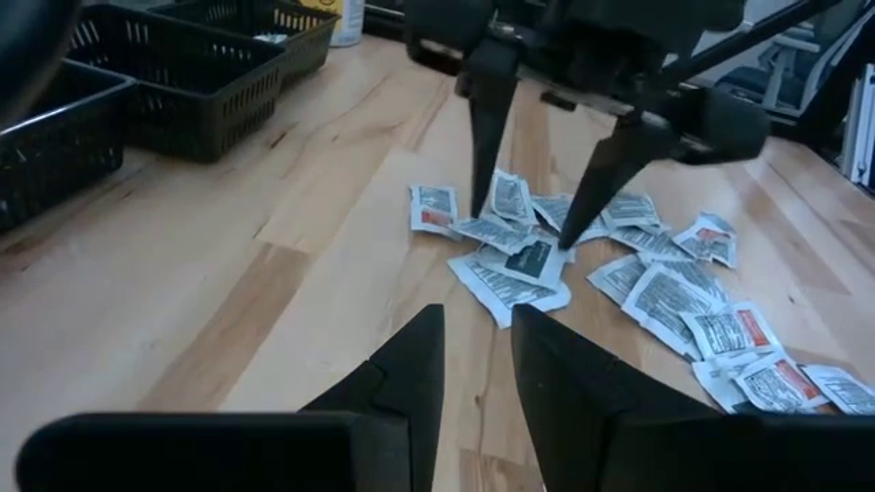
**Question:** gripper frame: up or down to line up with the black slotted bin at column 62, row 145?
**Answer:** Up.

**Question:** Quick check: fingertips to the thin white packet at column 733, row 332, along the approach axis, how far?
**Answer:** 4.6 in.

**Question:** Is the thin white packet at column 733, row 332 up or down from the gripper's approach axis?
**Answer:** Down.

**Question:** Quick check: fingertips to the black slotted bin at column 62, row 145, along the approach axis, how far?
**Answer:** 4.7 in.

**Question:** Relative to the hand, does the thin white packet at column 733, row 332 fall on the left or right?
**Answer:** Right.

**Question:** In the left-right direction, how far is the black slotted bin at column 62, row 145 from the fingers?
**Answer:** 7.6 in left.

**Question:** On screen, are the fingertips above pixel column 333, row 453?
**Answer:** Yes.

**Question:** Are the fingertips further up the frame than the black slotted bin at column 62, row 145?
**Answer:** No.

